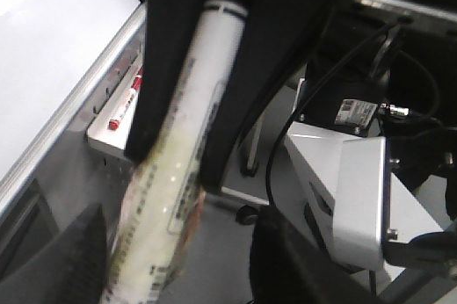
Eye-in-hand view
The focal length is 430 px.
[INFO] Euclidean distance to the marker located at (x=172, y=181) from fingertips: 1.8 cm
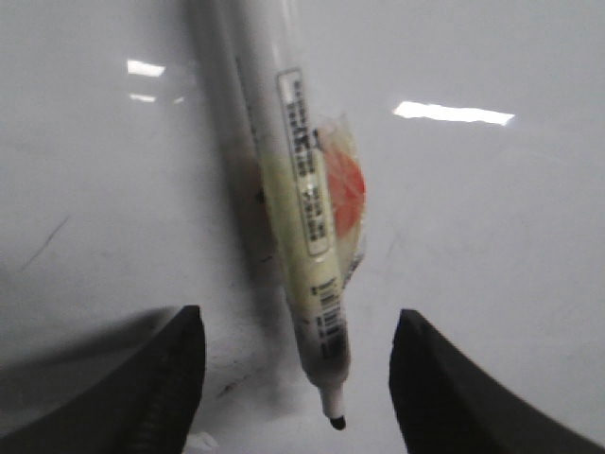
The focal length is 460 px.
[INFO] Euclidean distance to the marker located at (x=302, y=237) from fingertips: 2.8 cm
